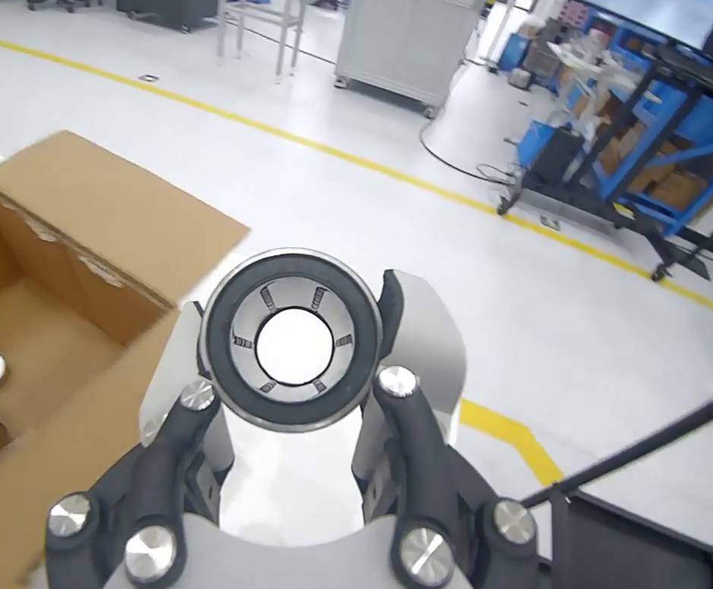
further back: the box near (56, 184) or point (270, 91):
point (270, 91)
point (283, 20) camera range:
2.62 meters
nearer the camera, point (499, 475) or point (501, 195):
point (499, 475)
